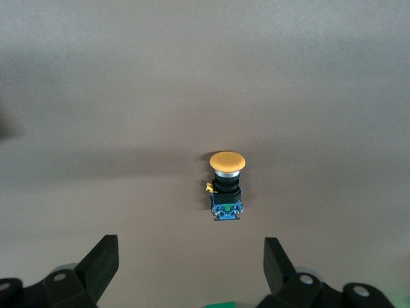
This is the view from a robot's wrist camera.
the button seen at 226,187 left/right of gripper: right
